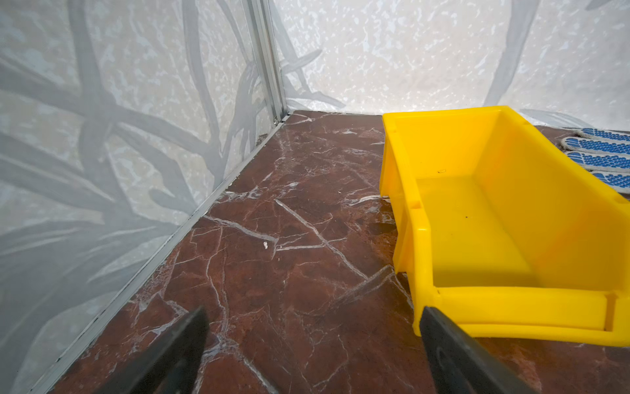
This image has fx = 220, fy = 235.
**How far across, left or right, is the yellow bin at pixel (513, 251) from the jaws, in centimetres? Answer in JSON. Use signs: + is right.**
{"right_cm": 18.0}

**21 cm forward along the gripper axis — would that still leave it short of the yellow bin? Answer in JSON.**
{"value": false}

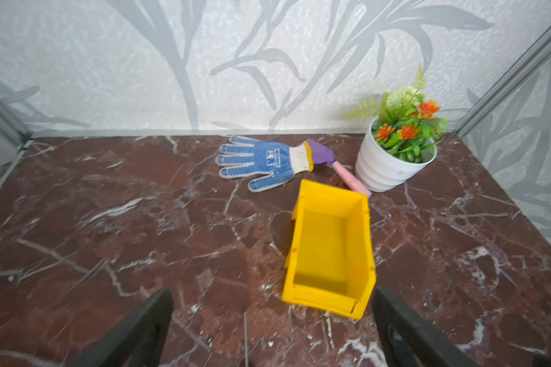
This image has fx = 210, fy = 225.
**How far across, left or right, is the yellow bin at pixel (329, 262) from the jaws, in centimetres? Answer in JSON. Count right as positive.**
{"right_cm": 10.5}

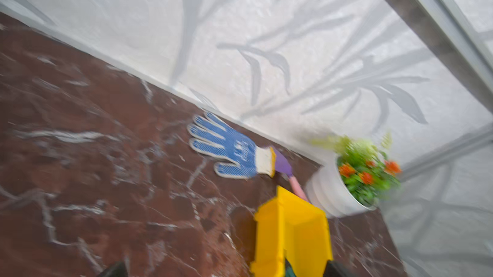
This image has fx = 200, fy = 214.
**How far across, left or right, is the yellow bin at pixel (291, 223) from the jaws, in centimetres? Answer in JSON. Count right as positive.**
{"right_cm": 14.1}

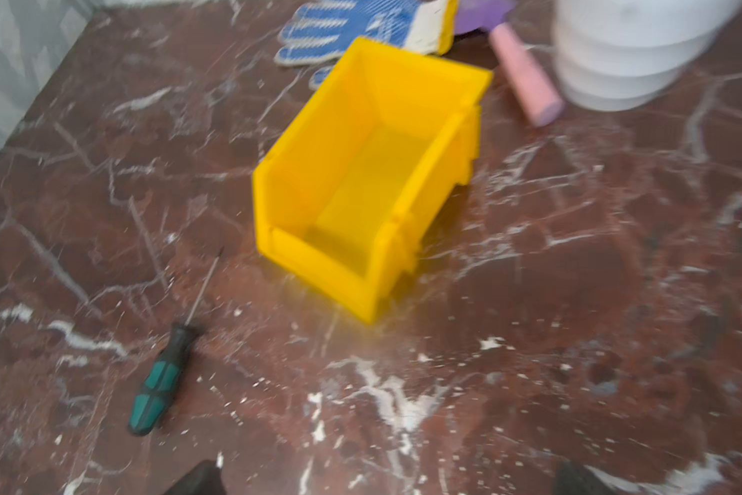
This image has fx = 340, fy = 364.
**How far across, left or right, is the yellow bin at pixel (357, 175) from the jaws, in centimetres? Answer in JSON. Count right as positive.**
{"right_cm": -3.1}

